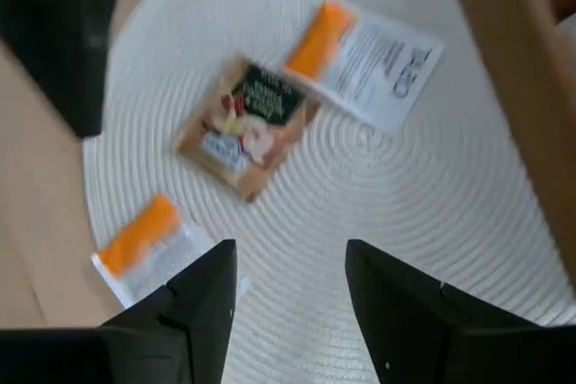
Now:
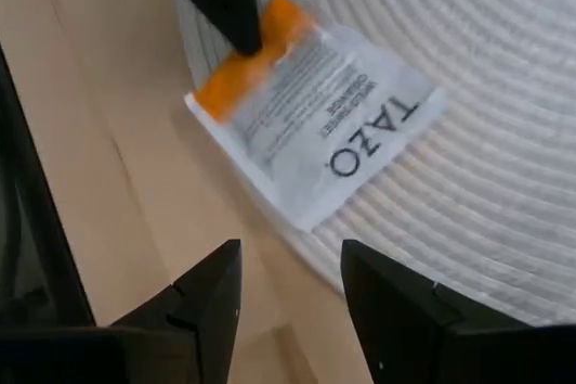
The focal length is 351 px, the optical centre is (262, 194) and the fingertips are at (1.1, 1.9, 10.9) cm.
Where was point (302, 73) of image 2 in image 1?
[172, 254]
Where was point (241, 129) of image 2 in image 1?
[131, 286]
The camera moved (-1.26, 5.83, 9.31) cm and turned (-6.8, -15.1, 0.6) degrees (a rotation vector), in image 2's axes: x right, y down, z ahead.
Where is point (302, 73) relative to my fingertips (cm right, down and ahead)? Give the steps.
In image 1: (172, 254)
Lens distortion: small
With the camera's turn undone = (172, 254) rotated by (6.8, 15.1, -0.6) degrees = (267, 211)
Parallax in y = 211 - 73 = 138 px
Pixels from centre = 211 - 194 = 17 px
Depth = (focal length * move down - pixels from centre * move ahead) / parallax = (351 * 5.83 - 17 * 9.31) / 138 = (2046.33 - 158.27) / 138 = 1888.06 / 138 = 13.7 cm
Right of the camera = (x - centre x) * depth / focal length = (302 - 262) * 13.7 / 351 = 1.6 cm
Down from the camera = (y - centre y) * depth / focal length = (73 - 194) * 13.7 / 351 = -4.7 cm
Offset = (right, down, depth) - fingertips = (1.6, -4.7, 13.7) - (1.1, 1.9, 10.9) = (0.5, -6.6, 2.8) cm
Between the fingers? no
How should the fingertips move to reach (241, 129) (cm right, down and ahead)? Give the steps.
In image 1: (131, 286)
Lens distortion: small
With the camera's turn undone = (131, 286) rotated by (6.8, 15.1, -0.6) degrees = (232, 239)
Parallax in y = 239 - 129 = 110 px
Pixels from centre = 239 - 194 = 45 px
Depth = (focal length * move down - pixels from centre * move ahead) / parallax = (351 * 5.83 - 45 * 9.31) / 110 = (2046.33 - 418.95) / 110 = 1627.38 / 110 = 14.8 cm
Right of the camera = (x - centre x) * depth / focal length = (241 - 262) * 14.8 / 351 = -0.9 cm
Down from the camera = (y - centre y) * depth / focal length = (129 - 194) * 14.8 / 351 = -2.7 cm
Offset = (right, down, depth) - fingertips = (-0.9, -2.7, 14.8) - (1.1, 1.9, 10.9) = (-2.0, -4.6, 3.9) cm
Between the fingers? no
